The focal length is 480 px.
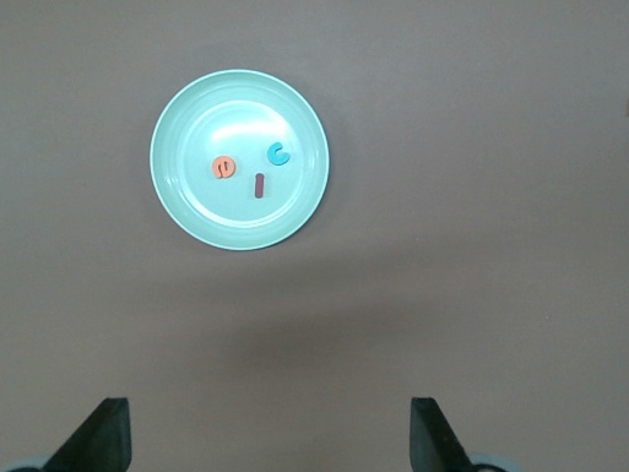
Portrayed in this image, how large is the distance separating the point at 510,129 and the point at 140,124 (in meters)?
0.424

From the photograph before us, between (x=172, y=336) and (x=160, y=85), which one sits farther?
(x=172, y=336)

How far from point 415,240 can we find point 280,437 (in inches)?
11.58

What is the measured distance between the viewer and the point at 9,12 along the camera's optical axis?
1.683 ft

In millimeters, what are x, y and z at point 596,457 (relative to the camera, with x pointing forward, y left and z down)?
(606, -354, 279)

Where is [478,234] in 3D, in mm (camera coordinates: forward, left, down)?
(563, -193, -2)

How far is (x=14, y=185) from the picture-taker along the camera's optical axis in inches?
21.27

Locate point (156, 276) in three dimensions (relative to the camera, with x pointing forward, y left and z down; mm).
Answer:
(560, 188, 48)

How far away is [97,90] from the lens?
1.730 feet

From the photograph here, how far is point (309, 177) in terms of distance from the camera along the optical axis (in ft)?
1.760

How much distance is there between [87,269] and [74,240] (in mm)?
37

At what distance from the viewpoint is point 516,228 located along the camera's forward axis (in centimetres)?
56.3

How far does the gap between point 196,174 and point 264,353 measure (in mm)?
228

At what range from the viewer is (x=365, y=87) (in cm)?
53.6

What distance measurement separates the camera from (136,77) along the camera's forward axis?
52.7 centimetres

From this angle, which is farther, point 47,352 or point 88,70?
point 47,352

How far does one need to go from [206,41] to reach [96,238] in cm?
26.1

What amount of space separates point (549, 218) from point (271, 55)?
1.226 feet

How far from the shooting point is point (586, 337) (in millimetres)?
584

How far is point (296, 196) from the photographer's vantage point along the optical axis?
21.35 inches

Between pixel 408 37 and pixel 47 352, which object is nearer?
pixel 408 37
